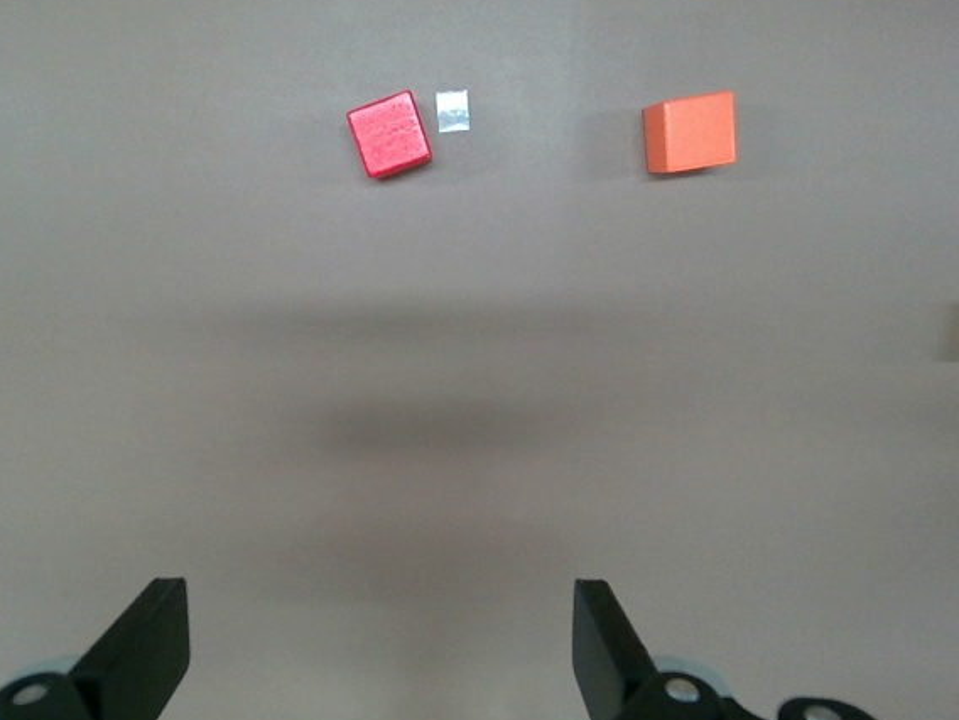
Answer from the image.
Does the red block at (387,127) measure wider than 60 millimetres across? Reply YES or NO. NO.
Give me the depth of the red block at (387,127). About 474 millimetres.
